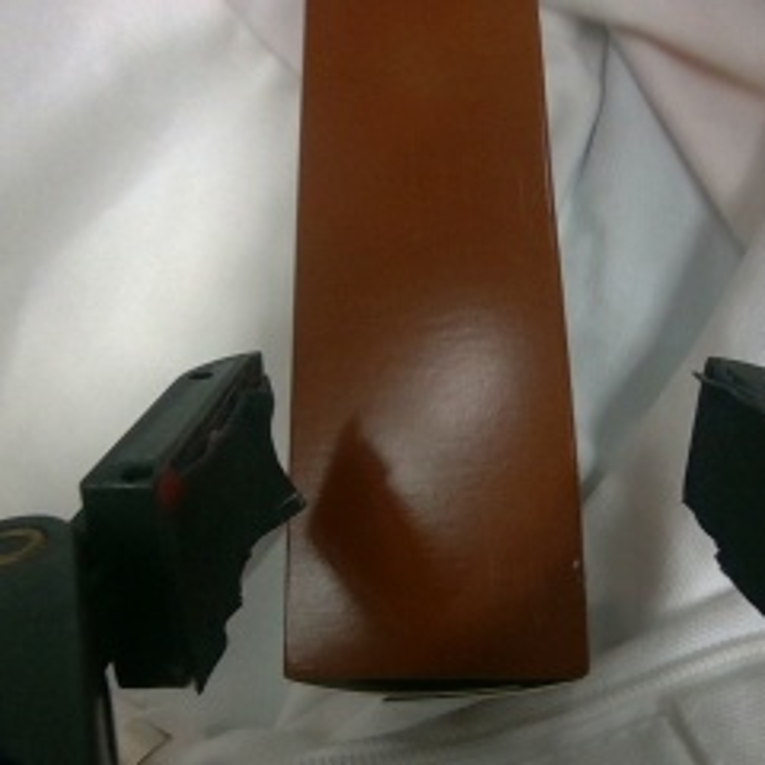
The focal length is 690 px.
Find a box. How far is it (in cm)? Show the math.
Position in the image: (428, 336)
Endpoints: (294, 344), (565, 344)
Apparent span = 565 − 294 = 271 px
True span ≈ 4.8 cm
Distance from the camera = focal length × true span / apparent span = 690 × 4.8 / 271 = 12.2 cm
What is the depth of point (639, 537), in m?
0.148
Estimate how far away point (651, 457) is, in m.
0.153
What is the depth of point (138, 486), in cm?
6.7
